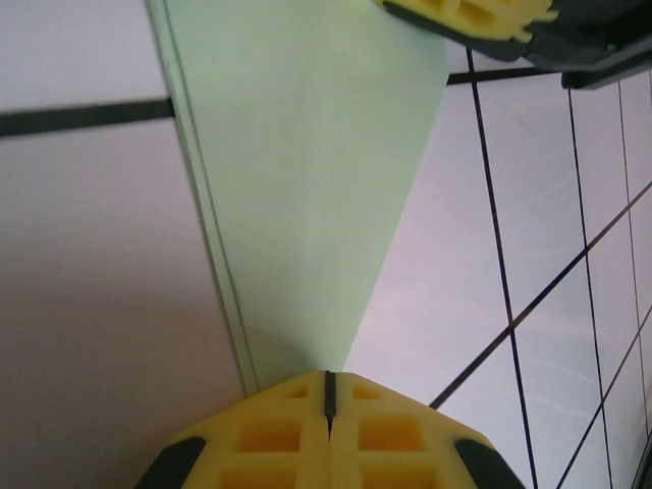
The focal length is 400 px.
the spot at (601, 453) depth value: 25 centimetres
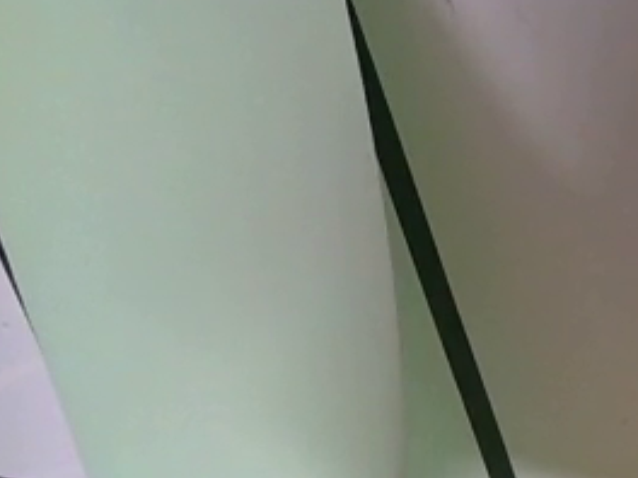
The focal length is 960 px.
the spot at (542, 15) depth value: 8 centimetres
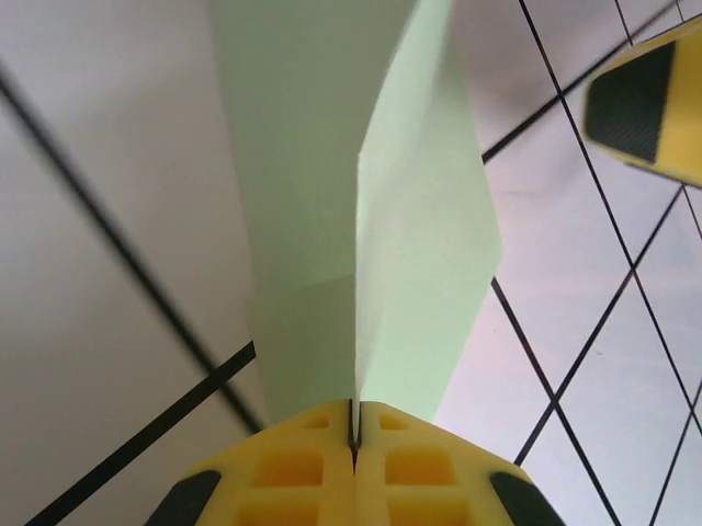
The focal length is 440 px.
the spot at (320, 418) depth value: 8 centimetres
